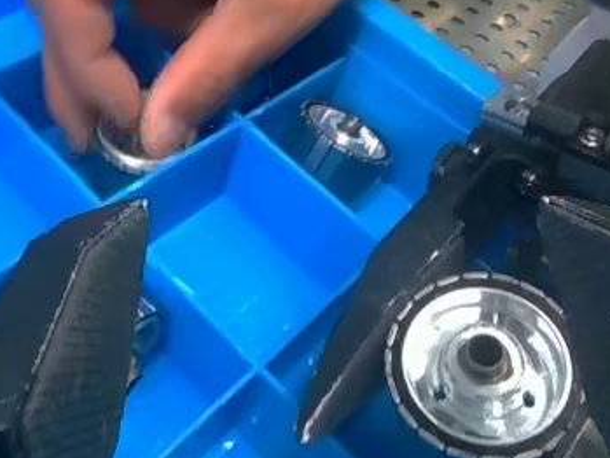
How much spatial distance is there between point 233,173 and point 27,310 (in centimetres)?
14.6

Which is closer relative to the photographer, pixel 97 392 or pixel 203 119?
pixel 97 392

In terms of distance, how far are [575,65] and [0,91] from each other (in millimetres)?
155

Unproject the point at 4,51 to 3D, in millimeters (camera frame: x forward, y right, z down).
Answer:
(235, -107, -63)

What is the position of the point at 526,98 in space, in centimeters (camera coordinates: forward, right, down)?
(15.3, 5.0, -2.9)

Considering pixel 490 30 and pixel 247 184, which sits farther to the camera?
pixel 490 30

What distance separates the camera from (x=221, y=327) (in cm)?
16.4

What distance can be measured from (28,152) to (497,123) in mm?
123

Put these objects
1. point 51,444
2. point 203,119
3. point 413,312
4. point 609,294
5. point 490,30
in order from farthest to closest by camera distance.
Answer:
1. point 490,30
2. point 203,119
3. point 413,312
4. point 609,294
5. point 51,444

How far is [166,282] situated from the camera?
16.8cm

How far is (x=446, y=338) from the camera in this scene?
0.135 meters

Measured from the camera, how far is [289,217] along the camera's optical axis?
8.15 inches

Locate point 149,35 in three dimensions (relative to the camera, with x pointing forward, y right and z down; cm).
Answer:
(20.8, -4.9, -6.0)

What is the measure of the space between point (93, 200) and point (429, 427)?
0.320ft

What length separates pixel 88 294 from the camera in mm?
78

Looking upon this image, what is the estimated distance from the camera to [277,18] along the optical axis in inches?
6.87

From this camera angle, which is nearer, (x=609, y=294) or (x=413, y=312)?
(x=609, y=294)

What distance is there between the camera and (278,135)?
0.725 ft

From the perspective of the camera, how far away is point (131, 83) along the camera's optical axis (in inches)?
7.32

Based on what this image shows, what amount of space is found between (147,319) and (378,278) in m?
0.060

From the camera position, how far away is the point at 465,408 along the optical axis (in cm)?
12.9

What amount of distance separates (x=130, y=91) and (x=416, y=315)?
0.331ft

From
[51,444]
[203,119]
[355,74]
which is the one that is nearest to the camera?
[51,444]
